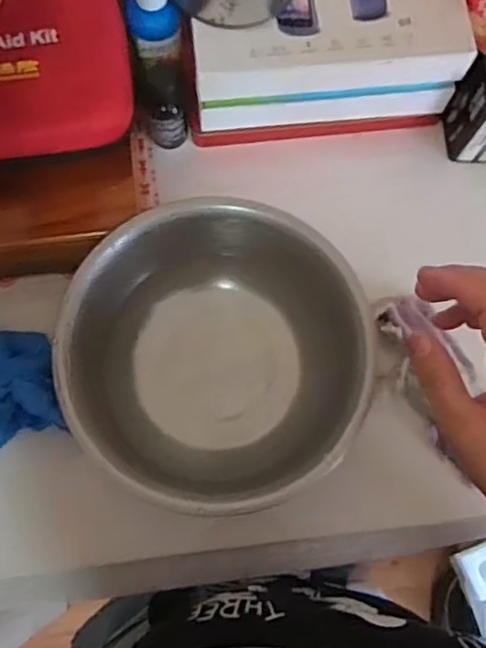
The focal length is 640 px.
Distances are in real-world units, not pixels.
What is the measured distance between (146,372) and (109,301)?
6.5 centimetres

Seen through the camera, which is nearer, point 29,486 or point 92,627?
point 29,486

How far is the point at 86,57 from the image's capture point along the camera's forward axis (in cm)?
42.3

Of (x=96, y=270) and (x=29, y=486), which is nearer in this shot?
(x=96, y=270)

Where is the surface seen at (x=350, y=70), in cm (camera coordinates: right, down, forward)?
(7.5, -17.7, 44.8)

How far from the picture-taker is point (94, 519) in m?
0.541

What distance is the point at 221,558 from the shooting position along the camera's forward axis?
0.608 m

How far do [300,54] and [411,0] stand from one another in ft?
0.291

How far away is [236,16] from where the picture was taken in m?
0.430

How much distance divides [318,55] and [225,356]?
0.226 meters

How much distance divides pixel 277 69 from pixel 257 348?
0.667 ft

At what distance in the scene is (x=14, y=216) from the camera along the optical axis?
46.9cm

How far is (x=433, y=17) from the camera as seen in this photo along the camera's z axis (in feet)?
1.465

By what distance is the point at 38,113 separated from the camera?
413 millimetres

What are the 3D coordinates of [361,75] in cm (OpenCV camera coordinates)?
(8.3, -17.4, 45.1)

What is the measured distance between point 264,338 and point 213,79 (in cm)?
19.3

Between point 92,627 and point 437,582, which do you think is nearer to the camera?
point 92,627

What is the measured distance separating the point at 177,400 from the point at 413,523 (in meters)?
0.305

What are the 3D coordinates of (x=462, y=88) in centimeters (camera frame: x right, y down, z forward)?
(16.8, -18.0, 49.2)

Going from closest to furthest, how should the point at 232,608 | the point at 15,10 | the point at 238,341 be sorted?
the point at 232,608, the point at 15,10, the point at 238,341

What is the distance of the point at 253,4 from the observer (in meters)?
0.431

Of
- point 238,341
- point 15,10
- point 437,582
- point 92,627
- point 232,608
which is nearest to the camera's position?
point 232,608

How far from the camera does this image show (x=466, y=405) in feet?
1.084
